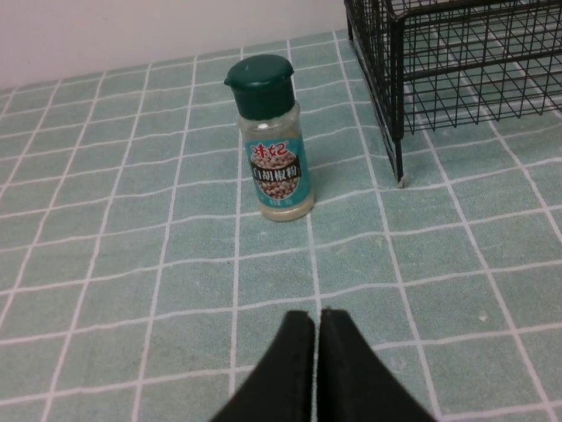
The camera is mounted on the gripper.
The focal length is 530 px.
Could you tell me how long the jar at [273, 137] is in the real world?
[a] 6.4 in
[b] 9.9 in
[c] 4.1 in
c
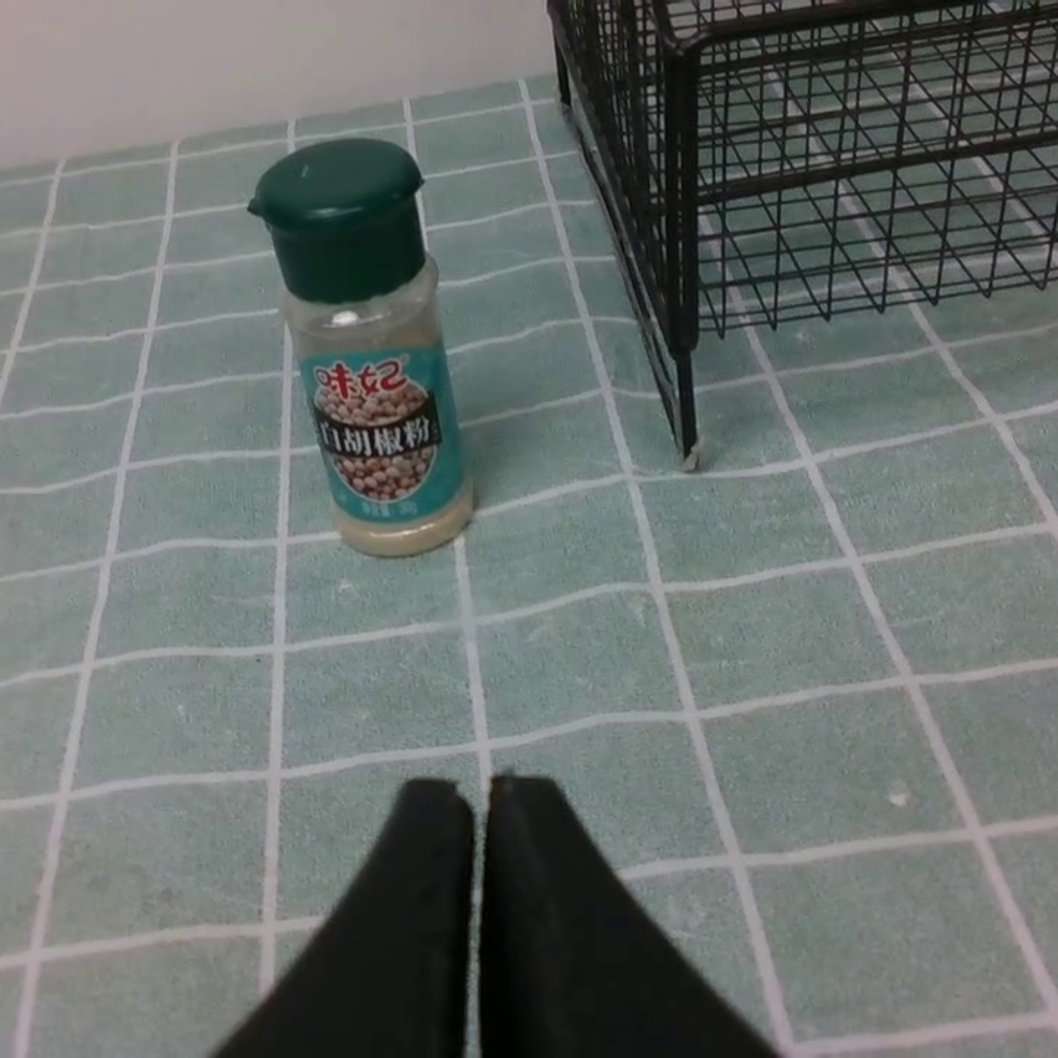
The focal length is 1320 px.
Could you tell me how long the shaker jar at [373, 354] is in the real world?
[a] 7.3 in
[b] 12.9 in
[c] 4.1 in
[d] 22.9 in
c
